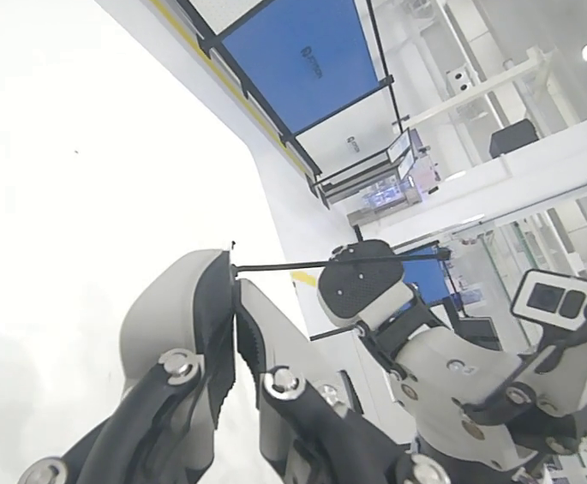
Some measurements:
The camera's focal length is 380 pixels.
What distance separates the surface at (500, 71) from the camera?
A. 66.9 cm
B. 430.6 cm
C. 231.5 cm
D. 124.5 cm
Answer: B
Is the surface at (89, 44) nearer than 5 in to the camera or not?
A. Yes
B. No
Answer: B
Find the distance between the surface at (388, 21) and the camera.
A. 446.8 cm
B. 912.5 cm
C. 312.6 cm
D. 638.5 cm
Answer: A
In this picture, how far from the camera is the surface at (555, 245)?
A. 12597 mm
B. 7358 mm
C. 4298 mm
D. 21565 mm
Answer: C
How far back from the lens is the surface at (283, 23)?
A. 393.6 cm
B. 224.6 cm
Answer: B
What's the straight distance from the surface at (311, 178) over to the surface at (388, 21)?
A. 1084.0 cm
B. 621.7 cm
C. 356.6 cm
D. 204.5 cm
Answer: D
